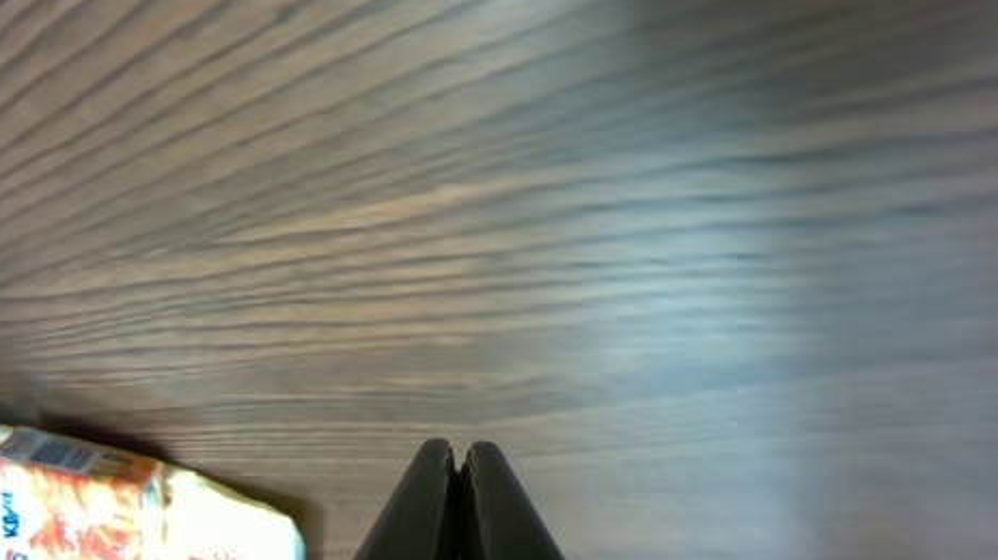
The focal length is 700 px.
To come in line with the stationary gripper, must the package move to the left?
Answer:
no
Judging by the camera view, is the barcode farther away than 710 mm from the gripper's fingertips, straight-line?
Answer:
no
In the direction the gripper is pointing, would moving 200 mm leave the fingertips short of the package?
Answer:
no
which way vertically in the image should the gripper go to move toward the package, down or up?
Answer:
down
